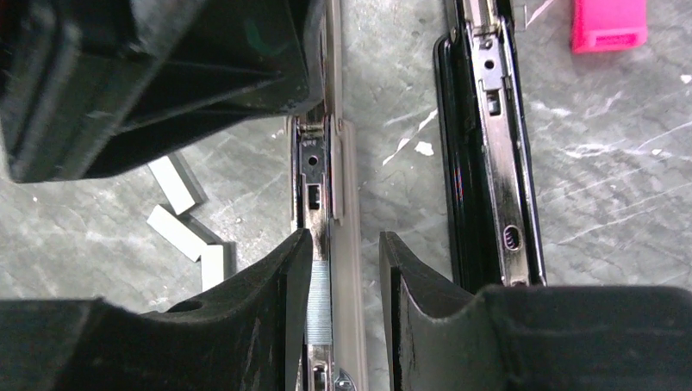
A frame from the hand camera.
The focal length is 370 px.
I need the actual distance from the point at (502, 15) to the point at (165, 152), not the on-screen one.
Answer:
About 13.8 cm, straight-line.
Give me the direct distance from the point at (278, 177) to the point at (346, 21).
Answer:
Best guess: 8.6 cm.
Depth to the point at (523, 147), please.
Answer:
It's roughly 14.4 cm from the lens.
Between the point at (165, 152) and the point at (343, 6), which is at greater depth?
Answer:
That would be the point at (343, 6).
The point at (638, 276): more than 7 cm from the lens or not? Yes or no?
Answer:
Yes
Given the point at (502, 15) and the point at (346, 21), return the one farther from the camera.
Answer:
Farther: the point at (346, 21)
